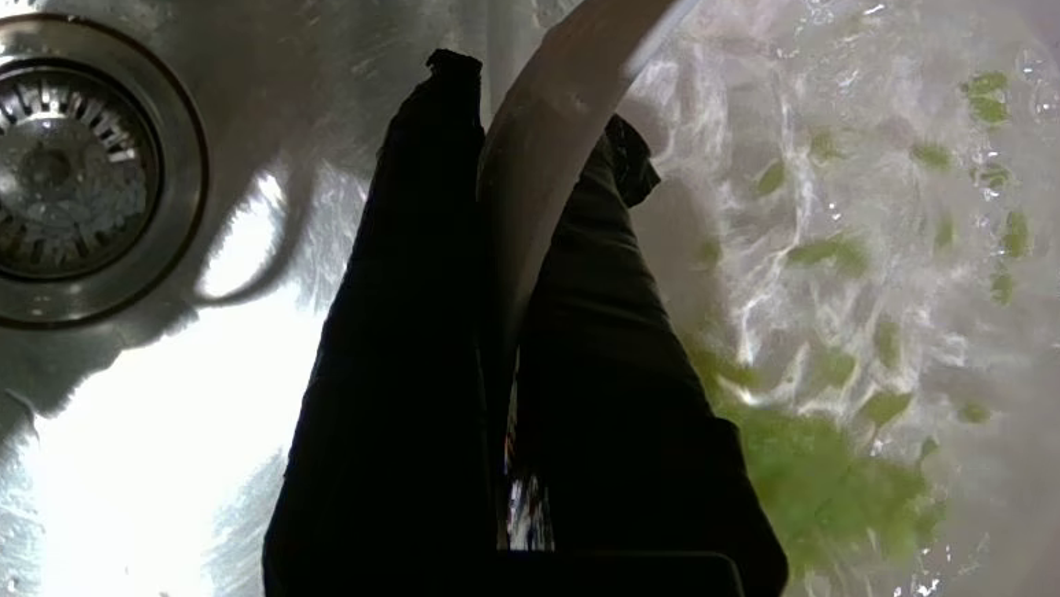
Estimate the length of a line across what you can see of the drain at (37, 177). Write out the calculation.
Actual size: about 11.2 cm
Edge pixels: (22, 324), (54, 18)
Apparent size = sqrt((54 - 22)^2 + (324 - 18)^2) = 308 px
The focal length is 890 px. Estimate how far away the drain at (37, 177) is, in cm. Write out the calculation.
Distance = focal length * actual size / apparent size = 890 * 11.2 / 308 = 32.4 cm
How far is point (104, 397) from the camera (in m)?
0.33
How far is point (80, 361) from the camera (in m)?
0.33
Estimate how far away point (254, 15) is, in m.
0.34
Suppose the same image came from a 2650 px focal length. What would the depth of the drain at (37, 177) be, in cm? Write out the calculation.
Distance = focal length * actual size / apparent size = 2650 * 11.2 / 308 = 96.4 cm
